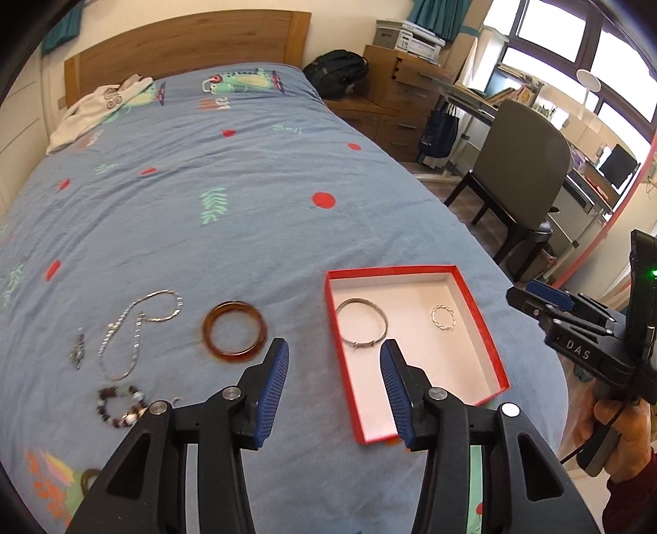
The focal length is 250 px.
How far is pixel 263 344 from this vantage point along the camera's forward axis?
272mm

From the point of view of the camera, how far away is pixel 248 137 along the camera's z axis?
564mm

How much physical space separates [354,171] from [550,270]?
136.3 centimetres

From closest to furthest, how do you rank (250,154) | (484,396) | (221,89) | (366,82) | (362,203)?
(484,396) < (362,203) < (250,154) < (221,89) < (366,82)

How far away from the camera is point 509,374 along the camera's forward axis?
0.982 ft

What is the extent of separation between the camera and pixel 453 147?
1.540m

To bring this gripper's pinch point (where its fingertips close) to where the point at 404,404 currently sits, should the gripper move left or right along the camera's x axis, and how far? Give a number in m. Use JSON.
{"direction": "right", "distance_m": 0.024}

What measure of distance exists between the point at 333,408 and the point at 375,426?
52 mm

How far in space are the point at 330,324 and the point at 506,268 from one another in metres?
1.426

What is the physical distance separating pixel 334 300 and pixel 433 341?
146 millimetres

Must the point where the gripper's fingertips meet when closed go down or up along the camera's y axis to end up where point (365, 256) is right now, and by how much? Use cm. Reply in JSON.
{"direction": "up", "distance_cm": 7.1}

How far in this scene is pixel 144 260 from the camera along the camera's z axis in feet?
0.973

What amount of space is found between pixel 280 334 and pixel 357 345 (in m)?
0.092

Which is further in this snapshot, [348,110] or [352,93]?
[352,93]

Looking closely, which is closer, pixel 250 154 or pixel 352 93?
pixel 250 154

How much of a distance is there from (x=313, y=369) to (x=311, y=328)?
0.051 m

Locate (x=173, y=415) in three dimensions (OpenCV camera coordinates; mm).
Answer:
(-53, 45, 62)

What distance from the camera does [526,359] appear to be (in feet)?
1.057

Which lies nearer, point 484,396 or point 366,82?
point 484,396

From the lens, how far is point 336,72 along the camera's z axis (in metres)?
1.107

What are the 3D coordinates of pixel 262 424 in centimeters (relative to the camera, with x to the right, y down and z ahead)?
(-2.3, 4.6, 6.9)

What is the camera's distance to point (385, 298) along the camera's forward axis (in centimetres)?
34.6

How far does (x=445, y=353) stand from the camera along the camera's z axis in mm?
309

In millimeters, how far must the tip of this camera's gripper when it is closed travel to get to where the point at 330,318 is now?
172

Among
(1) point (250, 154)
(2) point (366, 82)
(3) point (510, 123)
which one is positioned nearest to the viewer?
(1) point (250, 154)

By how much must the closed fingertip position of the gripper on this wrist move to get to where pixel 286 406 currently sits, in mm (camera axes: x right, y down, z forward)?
(-49, 96, 106)

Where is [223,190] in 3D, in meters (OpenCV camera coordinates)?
(-0.206, -0.167, 0.423)
